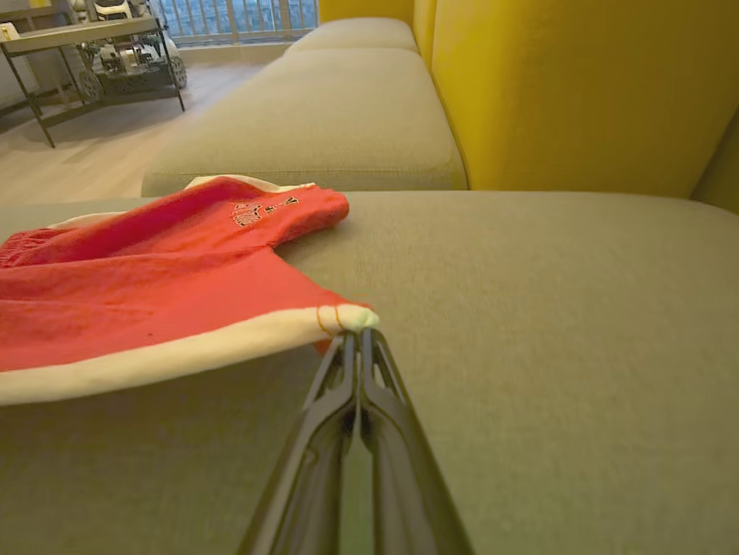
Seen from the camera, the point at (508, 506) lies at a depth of 17.2 cm.
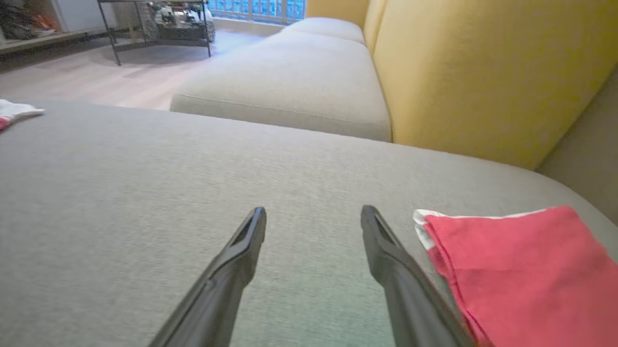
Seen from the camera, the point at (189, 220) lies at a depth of 21.4 cm.
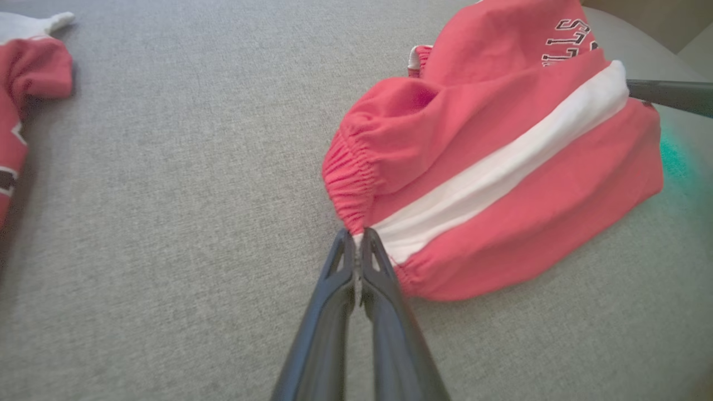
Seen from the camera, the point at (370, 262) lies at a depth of 8.7 cm.
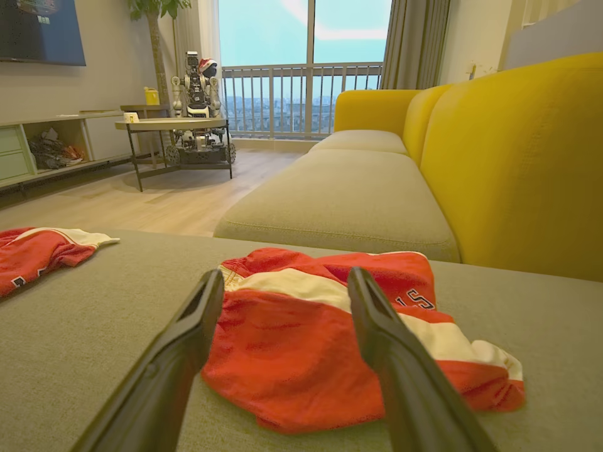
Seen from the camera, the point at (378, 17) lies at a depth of 356.8 cm.
